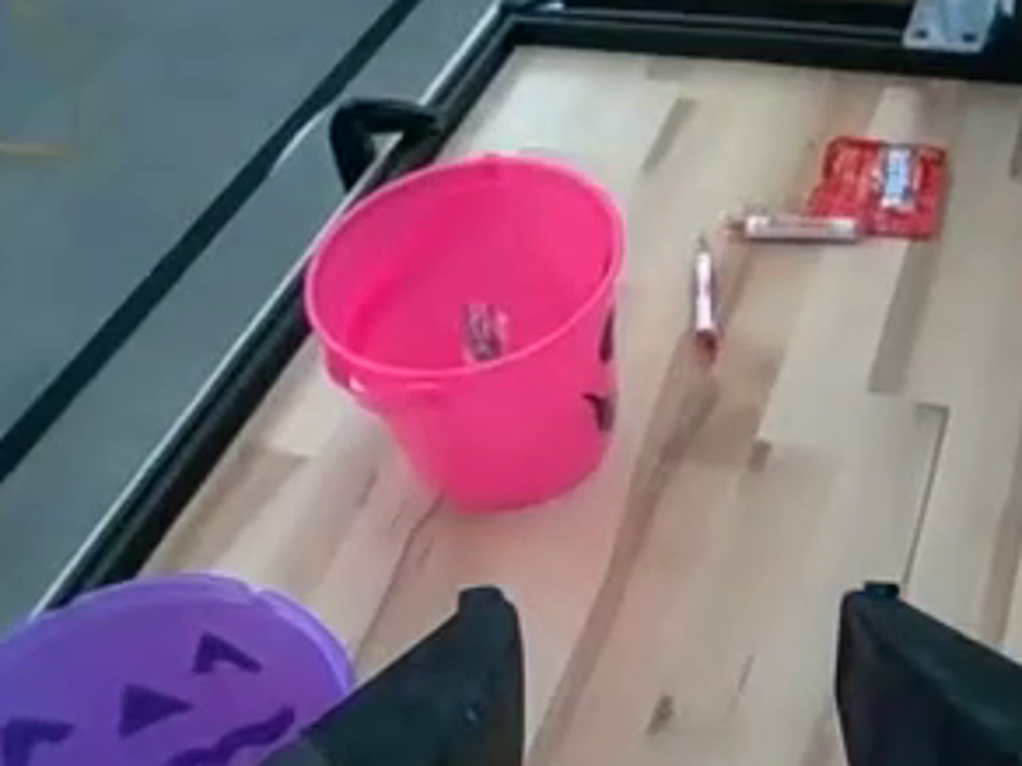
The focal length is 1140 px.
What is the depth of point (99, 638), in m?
0.40
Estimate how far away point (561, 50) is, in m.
0.82
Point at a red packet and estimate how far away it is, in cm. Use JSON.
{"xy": [887, 180], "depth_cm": 67.3}
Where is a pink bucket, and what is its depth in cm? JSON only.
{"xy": [467, 267], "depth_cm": 58.9}
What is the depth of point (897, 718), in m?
0.09
